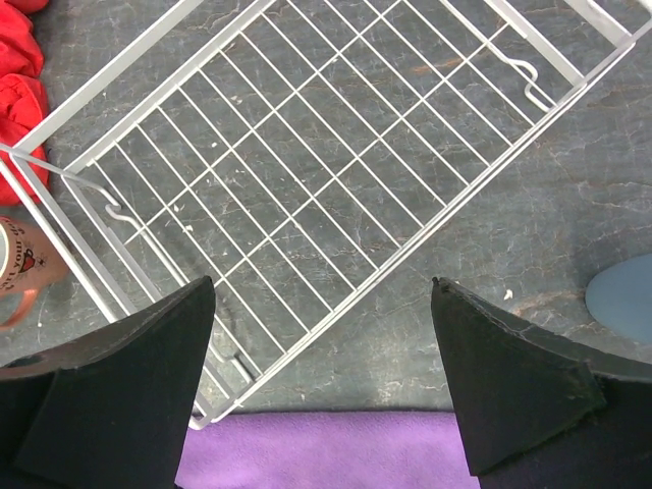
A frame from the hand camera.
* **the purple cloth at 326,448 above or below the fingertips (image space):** Below.
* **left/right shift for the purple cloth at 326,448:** Right by 0.1 inches.
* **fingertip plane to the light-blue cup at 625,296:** 2.9 inches.
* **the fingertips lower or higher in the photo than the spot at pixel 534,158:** Lower.
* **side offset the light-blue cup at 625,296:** Right by 9.0 inches.
